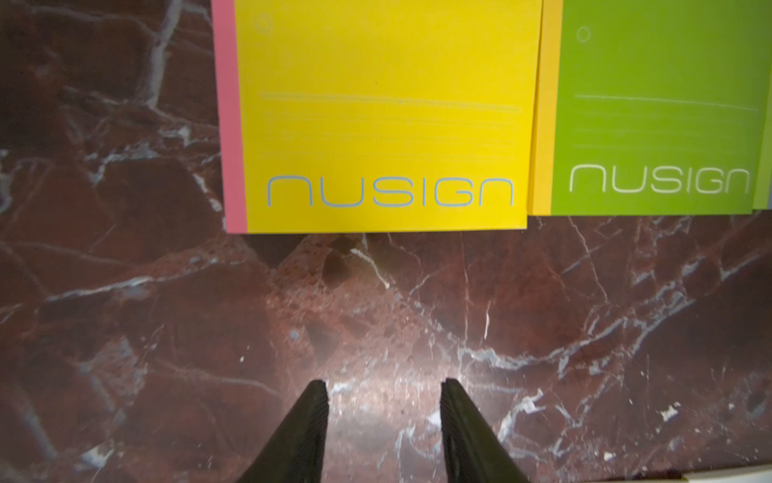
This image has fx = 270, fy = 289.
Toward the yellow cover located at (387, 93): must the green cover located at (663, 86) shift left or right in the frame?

left

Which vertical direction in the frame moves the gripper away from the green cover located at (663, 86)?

down

